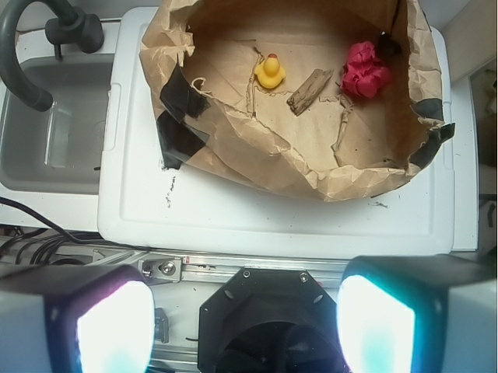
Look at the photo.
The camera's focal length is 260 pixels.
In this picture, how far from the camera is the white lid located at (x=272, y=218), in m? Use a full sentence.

The camera sees the white lid located at (x=272, y=218) at a depth of 0.286 m.

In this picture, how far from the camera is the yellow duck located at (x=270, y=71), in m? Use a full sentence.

The camera sees the yellow duck located at (x=270, y=71) at a depth of 0.279 m.

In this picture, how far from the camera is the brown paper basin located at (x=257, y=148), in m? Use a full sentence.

The camera sees the brown paper basin located at (x=257, y=148) at a depth of 0.172 m.

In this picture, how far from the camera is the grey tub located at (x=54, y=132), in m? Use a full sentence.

The camera sees the grey tub located at (x=54, y=132) at a depth of 0.352 m.

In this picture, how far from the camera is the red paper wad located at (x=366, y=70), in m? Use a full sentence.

The camera sees the red paper wad located at (x=366, y=70) at a depth of 0.257 m.

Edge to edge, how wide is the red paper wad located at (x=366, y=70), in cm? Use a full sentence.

A grasp on the red paper wad located at (x=366, y=70) requires a jaw opening of about 4.8 cm.

